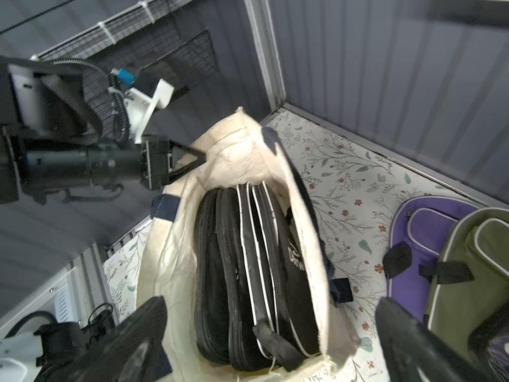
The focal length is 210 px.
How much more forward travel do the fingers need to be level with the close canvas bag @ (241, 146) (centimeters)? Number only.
32
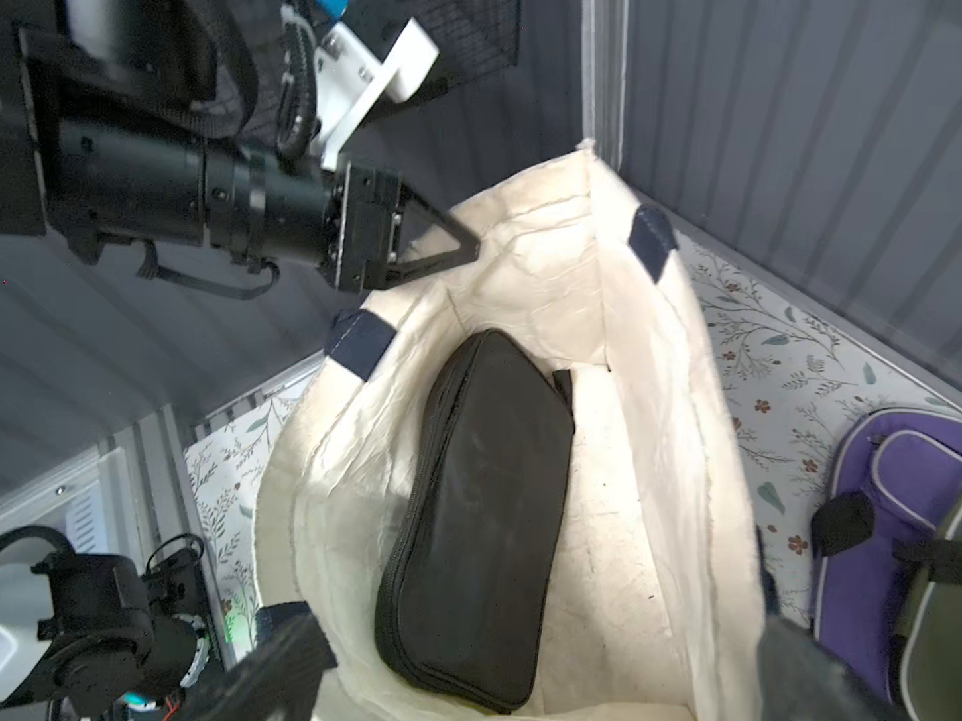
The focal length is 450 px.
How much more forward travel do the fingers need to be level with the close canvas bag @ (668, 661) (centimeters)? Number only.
18
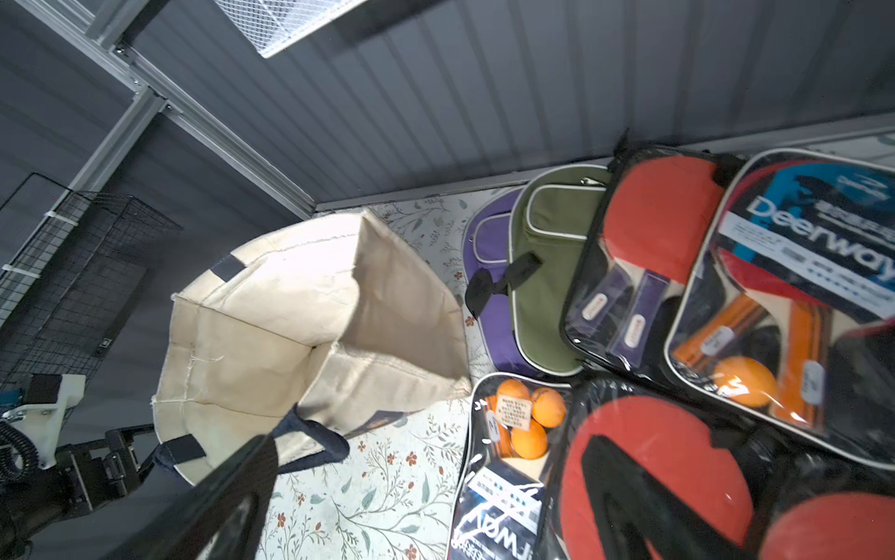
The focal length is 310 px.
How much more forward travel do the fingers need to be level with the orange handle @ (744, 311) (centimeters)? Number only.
20
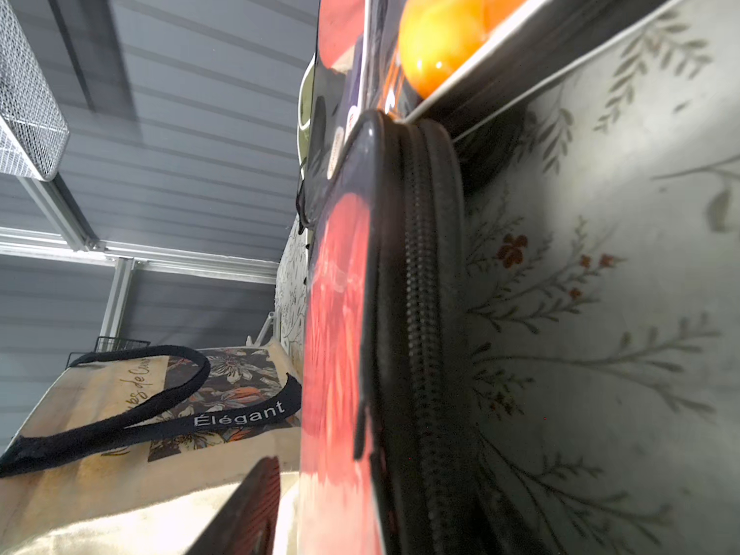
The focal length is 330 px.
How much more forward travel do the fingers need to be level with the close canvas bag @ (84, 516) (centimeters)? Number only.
8
